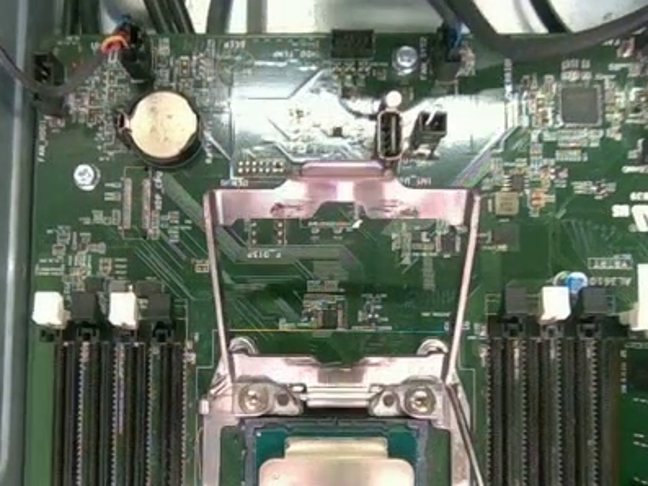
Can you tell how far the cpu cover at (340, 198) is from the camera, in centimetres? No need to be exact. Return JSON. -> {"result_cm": 18}
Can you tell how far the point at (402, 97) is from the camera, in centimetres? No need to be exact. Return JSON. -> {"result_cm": 20}
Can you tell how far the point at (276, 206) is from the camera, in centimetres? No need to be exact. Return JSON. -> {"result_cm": 18}
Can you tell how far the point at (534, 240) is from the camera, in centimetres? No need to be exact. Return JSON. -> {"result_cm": 19}
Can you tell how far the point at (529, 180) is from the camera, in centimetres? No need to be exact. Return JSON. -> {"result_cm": 19}
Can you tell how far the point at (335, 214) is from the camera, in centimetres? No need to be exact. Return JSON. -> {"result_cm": 18}
